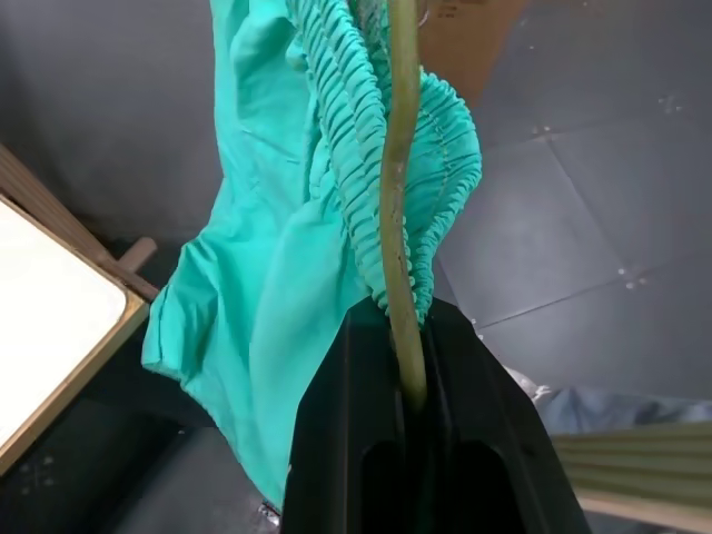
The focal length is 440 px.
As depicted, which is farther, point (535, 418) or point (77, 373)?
point (77, 373)

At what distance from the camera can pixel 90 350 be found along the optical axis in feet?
0.81

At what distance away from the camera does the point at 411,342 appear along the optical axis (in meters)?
0.07

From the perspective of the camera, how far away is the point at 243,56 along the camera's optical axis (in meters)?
0.16

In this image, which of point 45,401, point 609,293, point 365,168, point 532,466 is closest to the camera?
point 532,466

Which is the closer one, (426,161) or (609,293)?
(426,161)

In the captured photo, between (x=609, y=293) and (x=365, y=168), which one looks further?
(x=609, y=293)

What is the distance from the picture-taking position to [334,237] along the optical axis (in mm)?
120

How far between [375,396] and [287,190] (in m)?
0.12

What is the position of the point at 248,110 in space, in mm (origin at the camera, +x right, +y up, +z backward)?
(-41, 61, -169)

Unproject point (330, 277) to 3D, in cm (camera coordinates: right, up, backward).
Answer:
(-0.6, -0.3, -11.6)

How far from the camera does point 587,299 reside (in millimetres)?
1008

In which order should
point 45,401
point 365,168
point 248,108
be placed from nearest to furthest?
point 365,168, point 248,108, point 45,401

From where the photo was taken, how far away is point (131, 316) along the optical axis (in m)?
0.25

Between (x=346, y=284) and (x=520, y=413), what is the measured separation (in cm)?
6.1

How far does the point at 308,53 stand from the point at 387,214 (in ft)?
0.16

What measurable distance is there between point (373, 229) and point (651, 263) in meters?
1.23

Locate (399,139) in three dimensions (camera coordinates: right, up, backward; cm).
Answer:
(0.7, 1.8, -6.3)

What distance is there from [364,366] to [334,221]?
2.49 inches

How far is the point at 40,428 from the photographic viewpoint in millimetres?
257

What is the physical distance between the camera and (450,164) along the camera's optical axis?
95 millimetres

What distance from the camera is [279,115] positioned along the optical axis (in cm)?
16.3
